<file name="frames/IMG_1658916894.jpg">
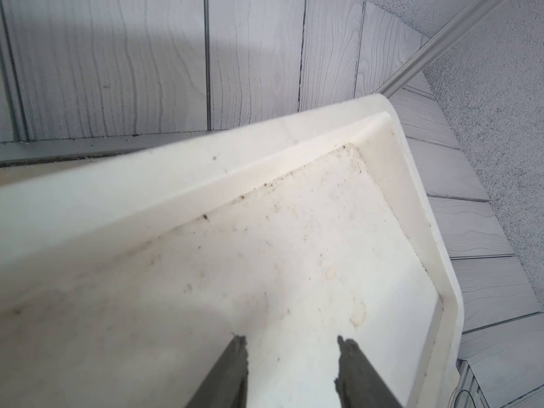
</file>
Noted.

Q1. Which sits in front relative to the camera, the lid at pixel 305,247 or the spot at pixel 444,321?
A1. the lid at pixel 305,247

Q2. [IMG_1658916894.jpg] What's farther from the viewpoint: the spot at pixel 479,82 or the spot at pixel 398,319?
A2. the spot at pixel 479,82

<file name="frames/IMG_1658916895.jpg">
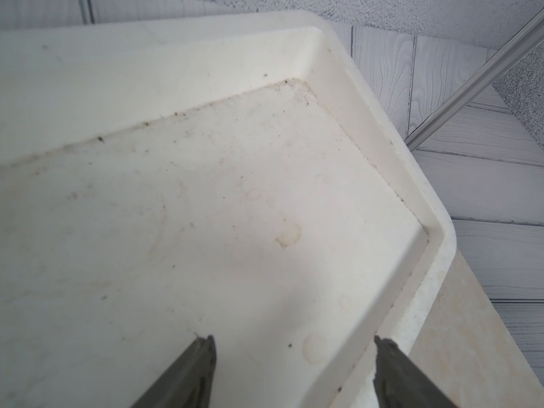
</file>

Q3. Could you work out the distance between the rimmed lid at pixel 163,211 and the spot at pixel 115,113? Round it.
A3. 5cm

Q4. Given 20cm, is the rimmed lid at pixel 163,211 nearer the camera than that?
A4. yes

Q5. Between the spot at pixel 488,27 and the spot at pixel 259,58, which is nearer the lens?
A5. the spot at pixel 259,58

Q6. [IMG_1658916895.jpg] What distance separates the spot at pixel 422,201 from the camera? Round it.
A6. 17cm

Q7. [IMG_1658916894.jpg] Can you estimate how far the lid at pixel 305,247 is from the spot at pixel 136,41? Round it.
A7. 28cm

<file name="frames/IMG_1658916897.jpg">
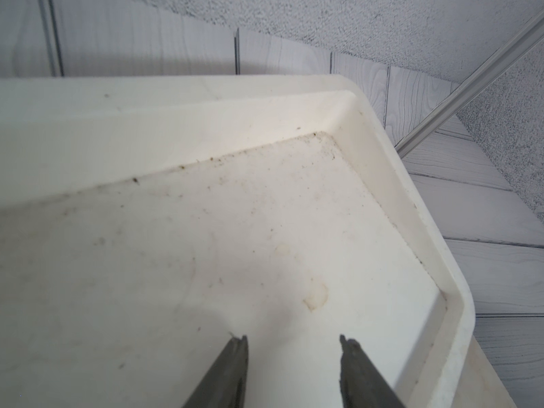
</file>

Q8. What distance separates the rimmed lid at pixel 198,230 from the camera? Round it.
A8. 12cm

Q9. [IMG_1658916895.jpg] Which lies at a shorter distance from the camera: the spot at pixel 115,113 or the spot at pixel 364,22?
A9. the spot at pixel 115,113

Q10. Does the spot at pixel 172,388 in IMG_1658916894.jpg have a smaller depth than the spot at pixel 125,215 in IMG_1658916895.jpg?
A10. yes

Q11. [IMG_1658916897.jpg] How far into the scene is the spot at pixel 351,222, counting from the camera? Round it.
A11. 16cm

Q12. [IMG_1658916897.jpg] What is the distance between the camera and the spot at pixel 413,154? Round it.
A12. 57cm

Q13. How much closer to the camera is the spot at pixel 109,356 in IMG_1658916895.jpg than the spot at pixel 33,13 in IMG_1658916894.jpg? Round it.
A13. 12cm

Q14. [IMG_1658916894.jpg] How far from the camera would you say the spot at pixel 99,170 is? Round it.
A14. 6cm

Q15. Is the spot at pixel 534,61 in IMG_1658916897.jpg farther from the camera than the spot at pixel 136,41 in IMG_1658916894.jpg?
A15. yes

